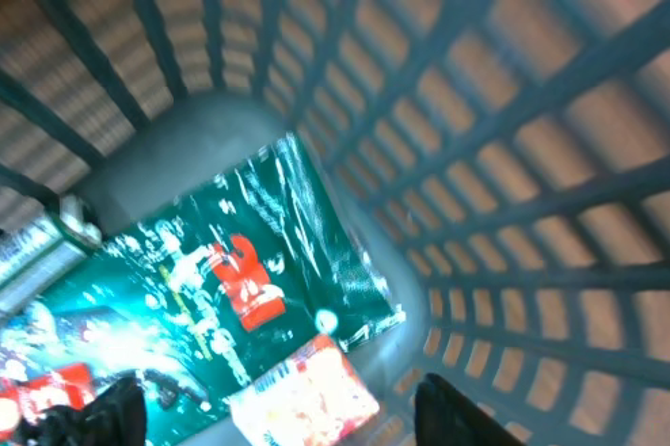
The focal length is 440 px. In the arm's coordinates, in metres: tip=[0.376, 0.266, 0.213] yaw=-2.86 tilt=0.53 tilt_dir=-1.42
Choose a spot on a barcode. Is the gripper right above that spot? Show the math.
Barcode: at (280, 372)
Where the gripper would land: (258, 319)
Offset right in the picture ≈ 0.013 m
Offset up in the picture ≈ -0.030 m
Picture right, in the arm's axes = (cos(yaw), sin(yaw)) = (cos(-2.86), sin(-2.86)) = (-0.961, -0.278)
Picture up, in the arm's axes = (-sin(yaw), cos(yaw)) = (0.278, -0.961)
Move = offset right × picture right + offset up × picture up = 0.013 × (-0.961, -0.278) + (-0.030) × (0.278, -0.961) = (-0.021, 0.025) m
New position = tip + move = (0.376, 0.266) + (-0.021, 0.025) = (0.355, 0.291) m
Length of the move = √((-0.021)² + 0.025²) = 0.033 m
Lined up (within 0.02 m)? 0.033 ≥ 0.02, so no
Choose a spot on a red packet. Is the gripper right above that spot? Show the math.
Red packet: at (307, 404)
Where the gripper would land: (258, 319)
Offset right in the picture ≈ 0.029 m
Offset up in the picture ≈ -0.048 m
Picture right, in the arm's axes = (cos(yaw), sin(yaw)) = (cos(-2.86), sin(-2.86)) = (-0.961, -0.278)
Picture up, in the arm's axes = (-sin(yaw), cos(yaw)) = (0.278, -0.961)
Move = offset right × picture right + offset up × picture up = 0.029 × (-0.961, -0.278) + (-0.048) × (0.278, -0.961) = (-0.041, 0.038) m
New position = tip + move = (0.376, 0.266) + (-0.041, 0.038) = (0.335, 0.304) m
Length of the move = √((-0.041)² + 0.038²) = 0.056 m
Lined up (within 0.02 m)? 0.056 ≥ 0.02, so no
